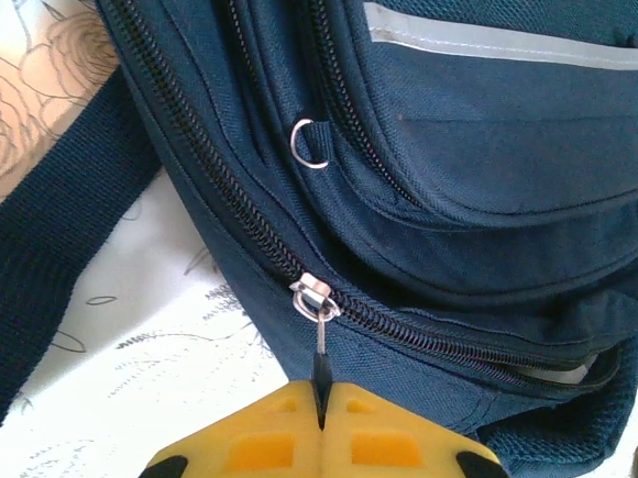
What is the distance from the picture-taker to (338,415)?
7.4 centimetres

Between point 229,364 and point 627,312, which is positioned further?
point 627,312

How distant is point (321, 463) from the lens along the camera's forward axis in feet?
0.197

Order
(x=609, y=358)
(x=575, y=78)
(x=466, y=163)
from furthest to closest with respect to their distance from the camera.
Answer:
(x=609, y=358) → (x=575, y=78) → (x=466, y=163)

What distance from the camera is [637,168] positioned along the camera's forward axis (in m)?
0.175

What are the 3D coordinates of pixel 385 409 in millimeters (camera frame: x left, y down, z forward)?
(-12, 31, 77)

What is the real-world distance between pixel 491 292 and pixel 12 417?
14.1 centimetres

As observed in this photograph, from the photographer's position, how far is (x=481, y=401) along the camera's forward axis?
0.455 feet

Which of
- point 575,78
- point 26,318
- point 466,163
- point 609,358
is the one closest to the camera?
point 26,318

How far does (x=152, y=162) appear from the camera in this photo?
12.4 centimetres

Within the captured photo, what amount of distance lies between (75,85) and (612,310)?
0.697 feet

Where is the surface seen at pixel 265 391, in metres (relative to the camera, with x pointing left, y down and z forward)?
(0.018, 0.051, 0.142)

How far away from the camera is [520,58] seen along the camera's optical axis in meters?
0.133

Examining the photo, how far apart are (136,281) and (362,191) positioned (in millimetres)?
69

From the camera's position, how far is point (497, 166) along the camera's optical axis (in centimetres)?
12.6

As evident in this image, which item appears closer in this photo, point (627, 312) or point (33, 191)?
point (33, 191)

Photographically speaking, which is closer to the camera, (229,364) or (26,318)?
(26,318)

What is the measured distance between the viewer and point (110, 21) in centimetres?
9.3

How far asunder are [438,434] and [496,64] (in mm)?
106

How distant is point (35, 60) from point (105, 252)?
53 millimetres

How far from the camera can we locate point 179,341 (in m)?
0.127

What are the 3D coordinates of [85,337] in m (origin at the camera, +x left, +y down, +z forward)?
(0.063, 0.027, 0.113)

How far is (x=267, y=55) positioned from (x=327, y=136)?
0.023 metres
